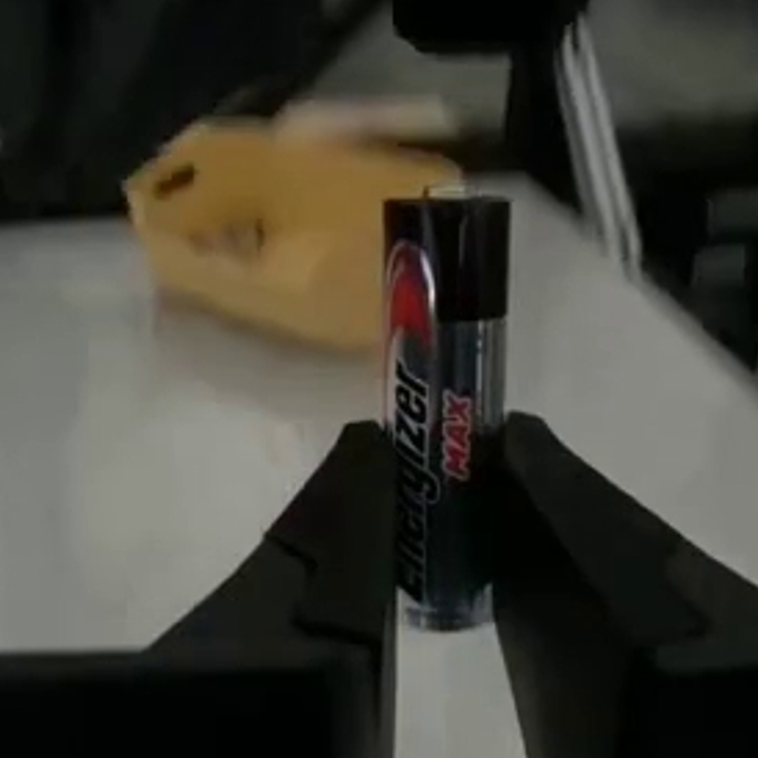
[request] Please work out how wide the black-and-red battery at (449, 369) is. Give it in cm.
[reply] ~1.3 centimeters
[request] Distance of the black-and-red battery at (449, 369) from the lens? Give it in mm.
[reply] ~94 millimeters
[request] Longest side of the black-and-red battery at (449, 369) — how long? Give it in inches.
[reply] ~1.8 inches
